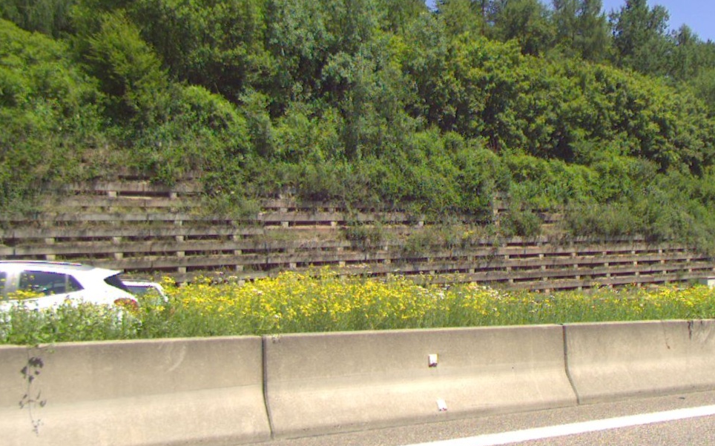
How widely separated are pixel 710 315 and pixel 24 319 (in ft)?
26.0

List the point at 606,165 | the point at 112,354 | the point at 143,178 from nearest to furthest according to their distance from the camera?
the point at 112,354, the point at 143,178, the point at 606,165

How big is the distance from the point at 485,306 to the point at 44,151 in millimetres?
23411

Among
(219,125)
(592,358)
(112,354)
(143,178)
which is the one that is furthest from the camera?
(219,125)

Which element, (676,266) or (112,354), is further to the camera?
(676,266)

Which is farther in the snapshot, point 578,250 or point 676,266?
point 676,266

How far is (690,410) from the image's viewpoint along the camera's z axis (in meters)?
7.24

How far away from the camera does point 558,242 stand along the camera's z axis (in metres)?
39.4

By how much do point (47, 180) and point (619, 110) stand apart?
126ft

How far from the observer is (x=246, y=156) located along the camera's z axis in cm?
3165

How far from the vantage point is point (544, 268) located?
3845cm

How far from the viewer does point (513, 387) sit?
7374 mm

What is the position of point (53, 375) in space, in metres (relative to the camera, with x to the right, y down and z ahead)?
(-2.23, 1.07, 5.35)

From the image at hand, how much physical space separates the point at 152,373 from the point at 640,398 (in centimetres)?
528

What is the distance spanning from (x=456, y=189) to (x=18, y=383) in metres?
32.7

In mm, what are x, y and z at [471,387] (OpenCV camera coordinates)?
(1120, 1561, 7087)

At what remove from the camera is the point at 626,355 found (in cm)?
837

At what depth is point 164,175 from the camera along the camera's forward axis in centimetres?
2960

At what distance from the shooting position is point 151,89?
31.2m

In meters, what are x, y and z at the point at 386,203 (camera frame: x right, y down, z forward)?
(1.34, -0.89, 34.77)

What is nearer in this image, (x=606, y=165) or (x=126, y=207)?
(x=126, y=207)

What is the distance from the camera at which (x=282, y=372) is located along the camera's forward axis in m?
6.24

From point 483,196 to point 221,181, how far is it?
13916mm
